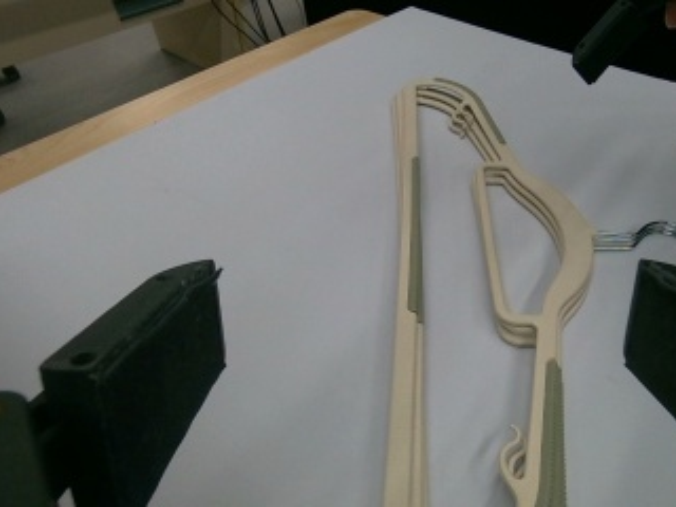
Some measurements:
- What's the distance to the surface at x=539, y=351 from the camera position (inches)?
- 9.6 inches
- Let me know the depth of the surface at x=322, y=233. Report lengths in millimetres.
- 328 millimetres
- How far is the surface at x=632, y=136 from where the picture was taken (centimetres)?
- 38.6 centimetres
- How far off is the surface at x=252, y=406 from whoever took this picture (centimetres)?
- 24.3 centimetres
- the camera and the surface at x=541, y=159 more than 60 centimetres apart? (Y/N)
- N
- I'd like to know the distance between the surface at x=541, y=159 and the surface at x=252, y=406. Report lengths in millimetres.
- 298 millimetres
